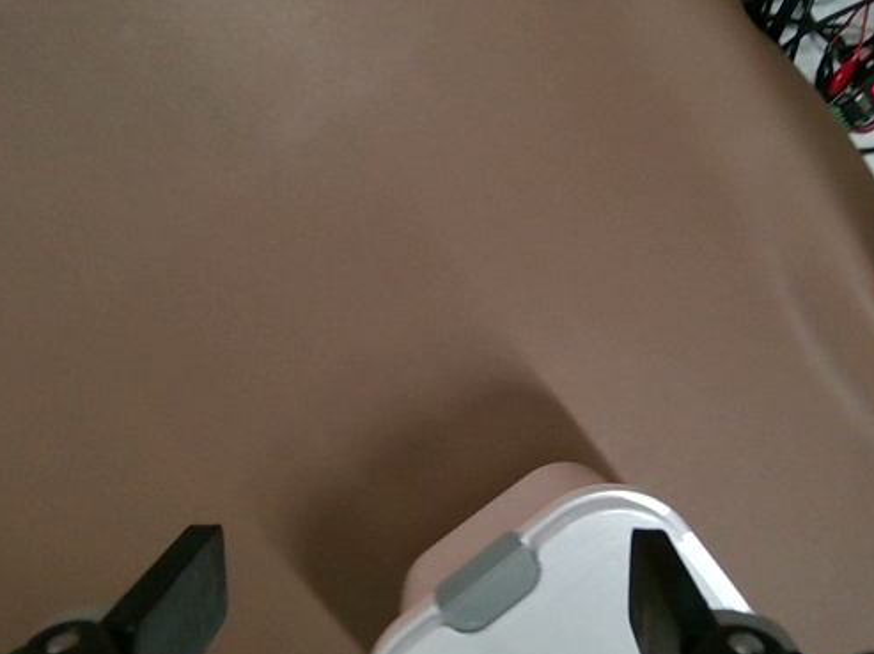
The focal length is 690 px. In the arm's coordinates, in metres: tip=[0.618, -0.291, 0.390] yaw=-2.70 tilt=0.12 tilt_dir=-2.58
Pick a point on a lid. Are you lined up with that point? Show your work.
Lid: at (522, 638)
Where the gripper would land: (402, 347)
Error right in the picture ≈ 0.068 m
Error up in the picture ≈ -0.166 m
Picture right, in the arm's axes = (cos(yaw), sin(yaw)) = (cos(-2.70), sin(-2.70)) = (-0.904, -0.427)
Picture up, in the arm's axes = (-sin(yaw), cos(yaw)) = (0.427, -0.904)
Move = error right × picture right + error up × picture up = 0.068 × (-0.904, -0.427) + (-0.166) × (0.427, -0.904) = (-0.132, 0.121) m
Target = tip + move = (0.618, -0.291) + (-0.132, 0.121) = (0.486, -0.170) m
Length of the move = √((-0.132)² + 0.121²) = 0.179 m
Lined up (within 0.02 m)? 0.179 ≥ 0.02, so no
